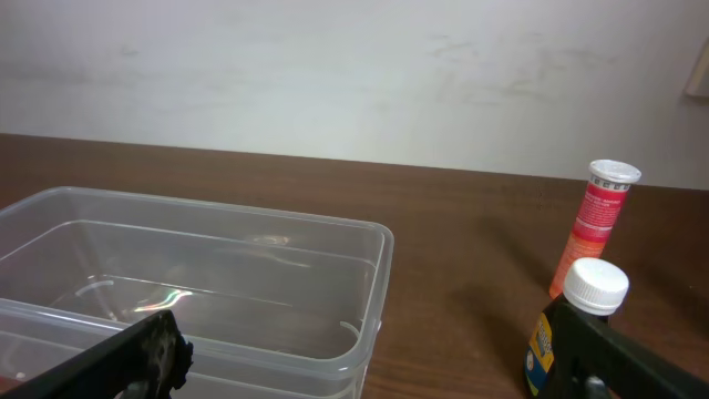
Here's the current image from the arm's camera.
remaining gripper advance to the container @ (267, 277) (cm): 19
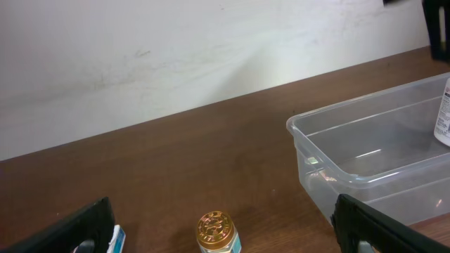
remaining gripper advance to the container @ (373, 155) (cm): 22
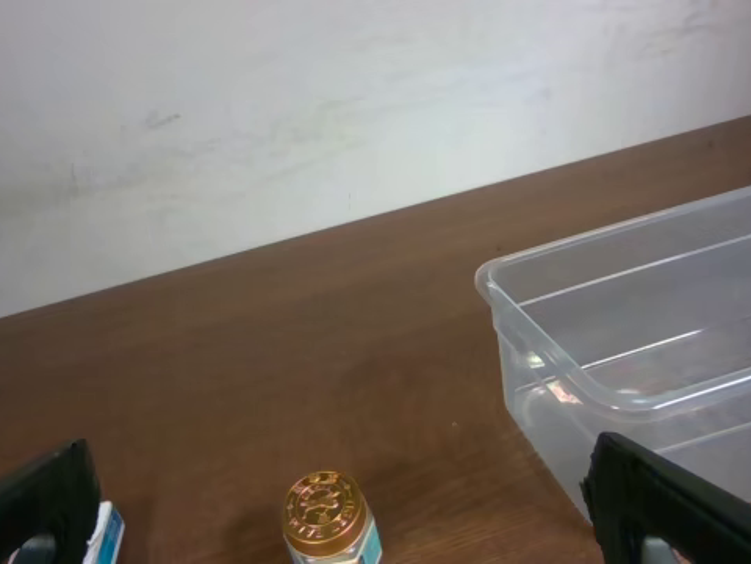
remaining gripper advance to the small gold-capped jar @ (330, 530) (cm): 8
